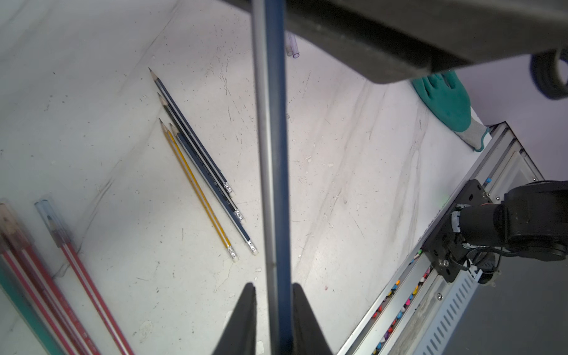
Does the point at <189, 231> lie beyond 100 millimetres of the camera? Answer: Yes.
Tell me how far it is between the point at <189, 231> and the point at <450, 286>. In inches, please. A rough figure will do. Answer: It comes to 17 inches.
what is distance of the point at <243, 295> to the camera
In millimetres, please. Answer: I'd say 84 millimetres.
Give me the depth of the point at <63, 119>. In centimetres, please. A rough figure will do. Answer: Roughly 22 centimetres.
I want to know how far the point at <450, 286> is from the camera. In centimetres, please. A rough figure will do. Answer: 37 centimetres.
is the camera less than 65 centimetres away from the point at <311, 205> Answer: Yes.
